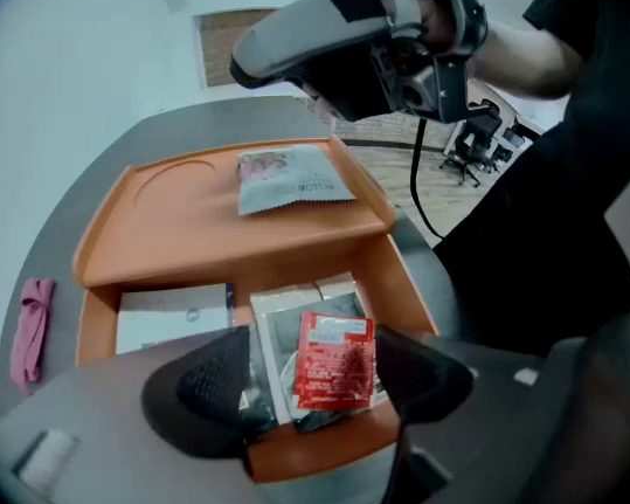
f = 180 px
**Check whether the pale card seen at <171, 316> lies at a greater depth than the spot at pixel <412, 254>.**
No

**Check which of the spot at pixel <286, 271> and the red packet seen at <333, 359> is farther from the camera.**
Between the spot at pixel <286, 271> and the red packet seen at <333, 359>, the one lying at greater depth is the spot at pixel <286, 271>.

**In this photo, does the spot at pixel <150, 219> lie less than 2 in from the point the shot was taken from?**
No

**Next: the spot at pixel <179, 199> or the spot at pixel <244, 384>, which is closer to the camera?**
Between the spot at pixel <179, 199> and the spot at pixel <244, 384>, the one closer to the camera is the spot at pixel <244, 384>.

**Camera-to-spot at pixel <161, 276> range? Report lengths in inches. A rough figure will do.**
Looking through the camera, the spot at pixel <161, 276> is about 4 in away.

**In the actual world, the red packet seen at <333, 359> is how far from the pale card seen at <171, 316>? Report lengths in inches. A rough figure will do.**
Between the red packet seen at <333, 359> and the pale card seen at <171, 316>, the distance is 5 in.

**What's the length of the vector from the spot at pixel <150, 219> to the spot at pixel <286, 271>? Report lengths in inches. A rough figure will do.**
The spot at pixel <150, 219> and the spot at pixel <286, 271> are 5 in apart.

